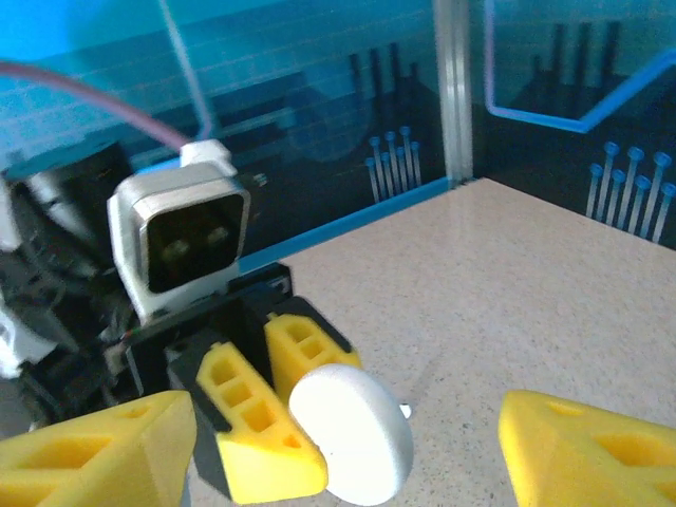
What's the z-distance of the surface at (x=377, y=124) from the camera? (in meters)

0.840

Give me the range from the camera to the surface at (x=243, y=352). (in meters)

0.199

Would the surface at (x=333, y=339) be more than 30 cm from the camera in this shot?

no

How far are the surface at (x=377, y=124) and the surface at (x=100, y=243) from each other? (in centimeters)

69.8

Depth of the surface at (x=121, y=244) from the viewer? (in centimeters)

15.4

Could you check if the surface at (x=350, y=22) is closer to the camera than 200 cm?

yes

